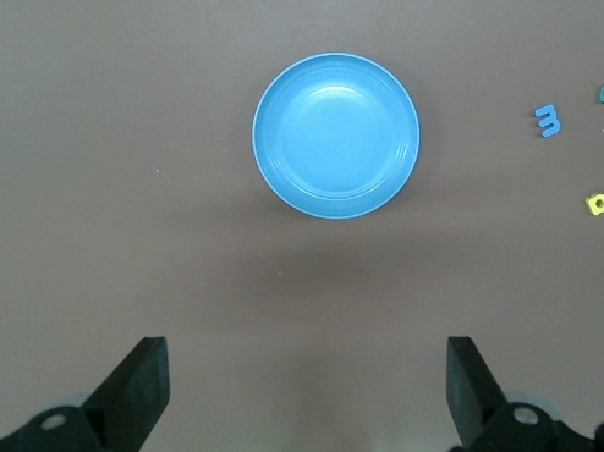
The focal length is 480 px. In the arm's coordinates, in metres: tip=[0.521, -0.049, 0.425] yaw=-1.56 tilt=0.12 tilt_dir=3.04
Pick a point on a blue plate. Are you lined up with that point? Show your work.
Blue plate: pixel (335, 137)
Spot straight below the gripper: (334, 147)
Offset right in the picture ≈ 0.001 m
Offset up in the picture ≈ 0.013 m
Picture right, in the arm's axes = (cos(yaw), sin(yaw)) = (cos(-1.56), sin(-1.56)) = (0.011, -1.000)
Picture up, in the arm's axes = (-sin(yaw), cos(yaw)) = (1.000, 0.011)
Move = offset right × picture right + offset up × picture up = 0.001 × (0.011, -1.000) + 0.013 × (1.000, 0.011) = (0.013, -0.001) m
Goal = tip + move = (0.521, -0.049) + (0.013, -0.001) = (0.534, -0.050) m
Length of the move = √(0.013² + (-0.001)²) = 0.013 m
Lined up (within 0.02 m)? 0.013 < 0.02, so yes
